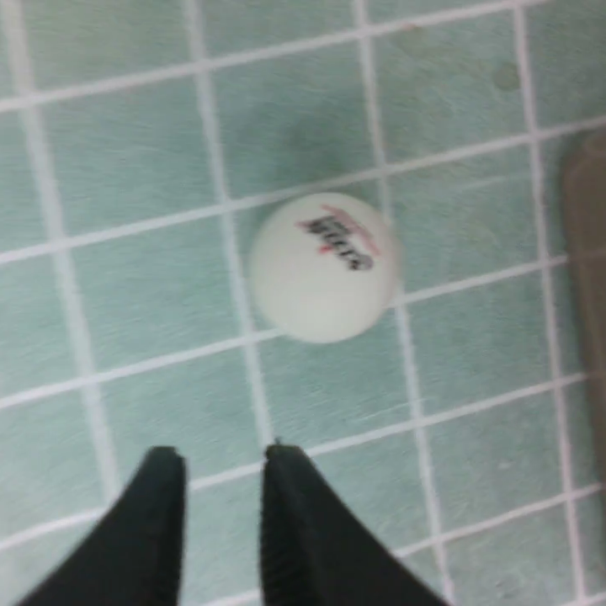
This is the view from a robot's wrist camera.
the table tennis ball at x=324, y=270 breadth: 3.8 cm
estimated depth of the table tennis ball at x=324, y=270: 18.8 cm
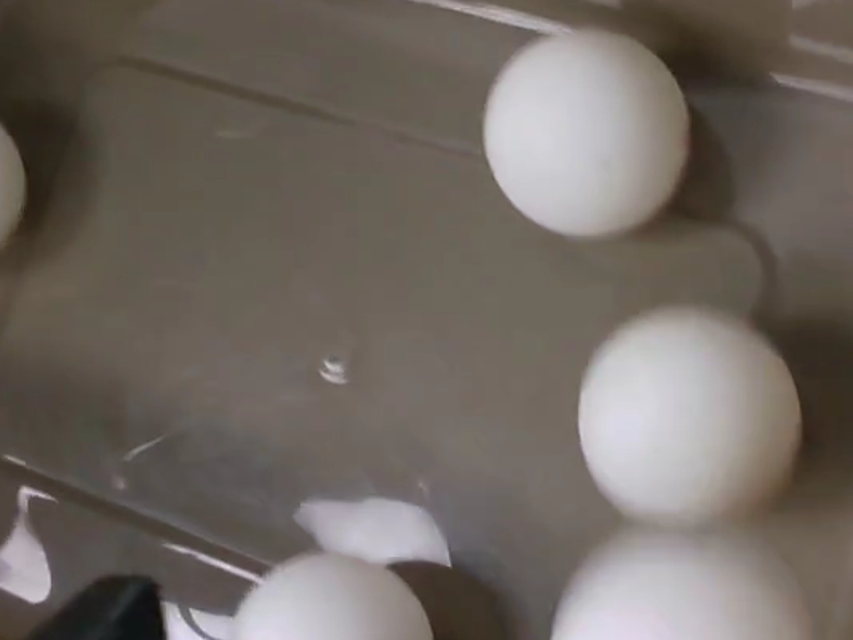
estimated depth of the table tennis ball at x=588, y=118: 27.8 cm
